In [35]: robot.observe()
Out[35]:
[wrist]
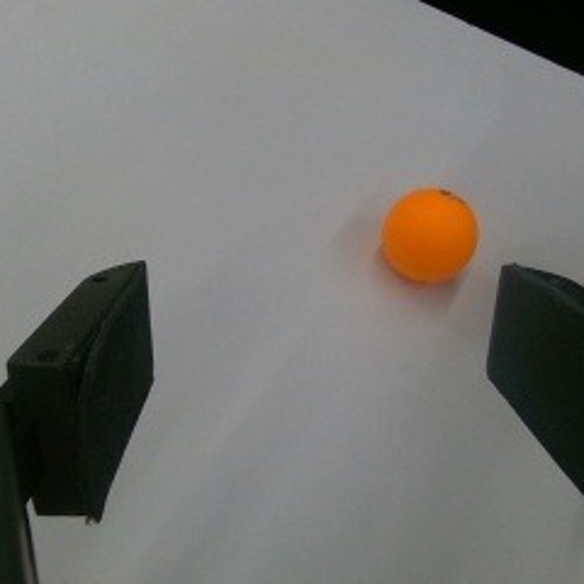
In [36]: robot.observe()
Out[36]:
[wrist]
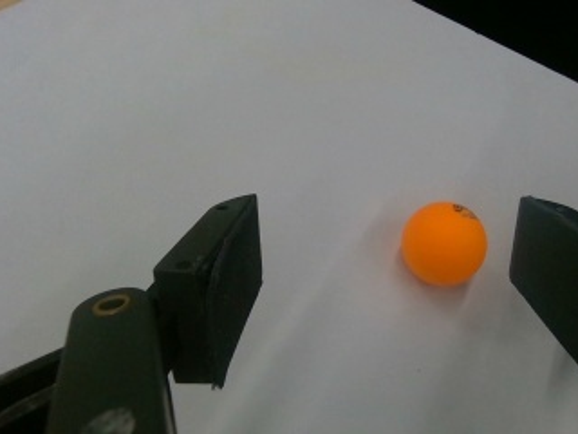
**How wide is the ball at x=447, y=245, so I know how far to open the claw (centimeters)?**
About 3.8 cm

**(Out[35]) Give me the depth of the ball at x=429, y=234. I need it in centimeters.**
About 21.3 cm

